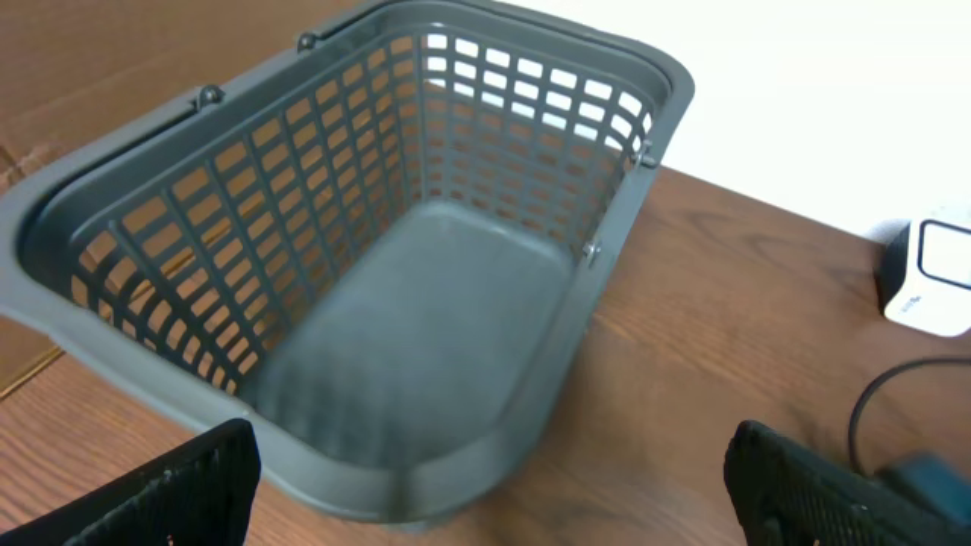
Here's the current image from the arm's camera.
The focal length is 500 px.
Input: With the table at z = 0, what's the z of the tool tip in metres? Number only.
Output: 0.370
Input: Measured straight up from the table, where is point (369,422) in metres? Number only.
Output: 0.021
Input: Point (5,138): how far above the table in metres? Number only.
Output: 0.210
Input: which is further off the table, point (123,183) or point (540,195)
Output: point (123,183)
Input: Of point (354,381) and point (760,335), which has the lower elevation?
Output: point (760,335)
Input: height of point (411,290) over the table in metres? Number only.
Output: 0.023
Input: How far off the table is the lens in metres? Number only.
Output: 0.464
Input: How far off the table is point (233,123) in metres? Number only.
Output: 0.253
